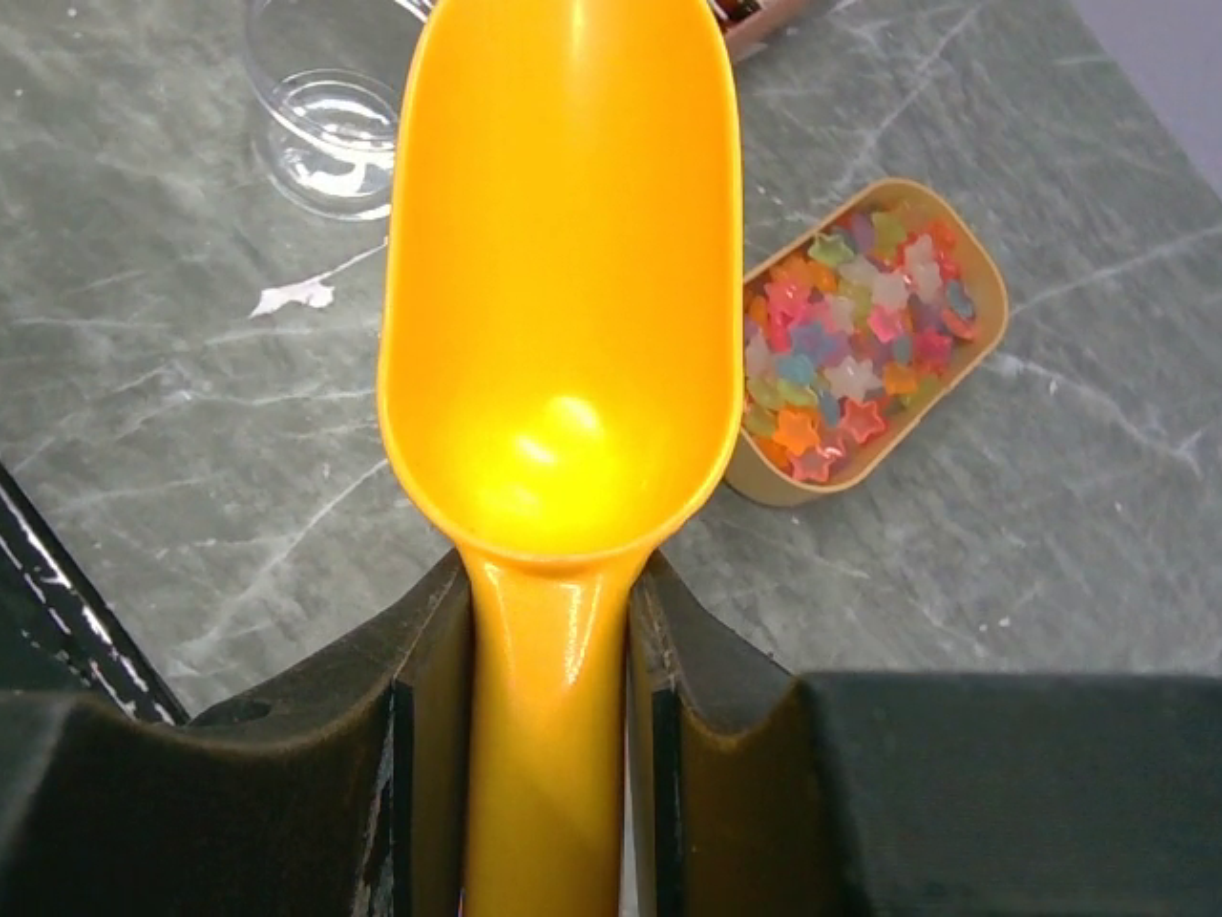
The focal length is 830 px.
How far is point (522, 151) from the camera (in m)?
0.15
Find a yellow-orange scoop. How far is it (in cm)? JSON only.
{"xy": [562, 277], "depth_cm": 15.1}
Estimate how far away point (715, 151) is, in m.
0.14
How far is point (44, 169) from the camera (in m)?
0.32
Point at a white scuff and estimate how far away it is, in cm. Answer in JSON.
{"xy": [310, 291], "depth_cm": 34.5}
